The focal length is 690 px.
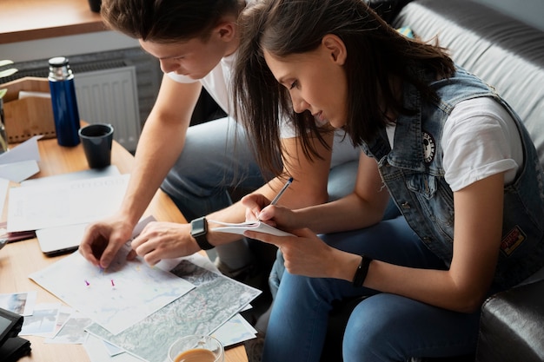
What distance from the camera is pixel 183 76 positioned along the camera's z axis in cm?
178

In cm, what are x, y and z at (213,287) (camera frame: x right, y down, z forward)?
(-11, 20, 130)

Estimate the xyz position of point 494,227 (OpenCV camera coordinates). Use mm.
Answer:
(365, 76, 1135)

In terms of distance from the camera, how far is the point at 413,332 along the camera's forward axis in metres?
1.22

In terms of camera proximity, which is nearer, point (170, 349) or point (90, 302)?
point (170, 349)

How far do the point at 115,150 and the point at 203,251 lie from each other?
0.52 m

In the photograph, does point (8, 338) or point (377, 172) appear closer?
point (8, 338)

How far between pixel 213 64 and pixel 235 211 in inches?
12.9

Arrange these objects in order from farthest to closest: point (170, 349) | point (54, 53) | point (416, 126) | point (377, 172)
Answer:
point (54, 53), point (377, 172), point (416, 126), point (170, 349)

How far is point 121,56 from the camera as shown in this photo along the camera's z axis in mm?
2725

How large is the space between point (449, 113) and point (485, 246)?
0.77 feet

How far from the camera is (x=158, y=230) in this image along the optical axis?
1.42m

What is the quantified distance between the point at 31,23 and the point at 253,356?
5.03ft

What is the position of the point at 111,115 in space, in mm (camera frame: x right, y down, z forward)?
(-636, -262, 2738)

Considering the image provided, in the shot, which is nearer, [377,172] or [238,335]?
[238,335]

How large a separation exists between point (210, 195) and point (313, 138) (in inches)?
23.8

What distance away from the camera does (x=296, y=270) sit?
1291 millimetres

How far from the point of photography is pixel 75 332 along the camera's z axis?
3.92ft

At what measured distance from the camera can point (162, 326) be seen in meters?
1.20

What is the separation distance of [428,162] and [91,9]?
1730 millimetres

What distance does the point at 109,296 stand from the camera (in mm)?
1289

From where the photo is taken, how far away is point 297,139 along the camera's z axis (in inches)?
59.1

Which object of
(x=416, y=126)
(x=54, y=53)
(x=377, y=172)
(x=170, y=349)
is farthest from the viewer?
(x=54, y=53)
